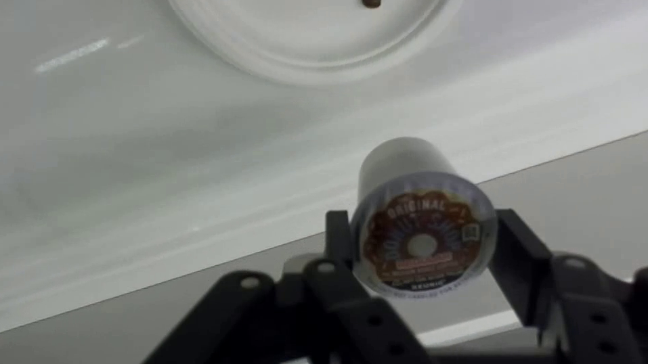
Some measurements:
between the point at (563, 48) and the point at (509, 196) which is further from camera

the point at (509, 196)

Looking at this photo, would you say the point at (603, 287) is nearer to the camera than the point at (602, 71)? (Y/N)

Y

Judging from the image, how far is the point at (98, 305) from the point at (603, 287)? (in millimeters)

376 mm

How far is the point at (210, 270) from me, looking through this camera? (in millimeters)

379 mm

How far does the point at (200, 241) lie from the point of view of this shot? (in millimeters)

352 mm

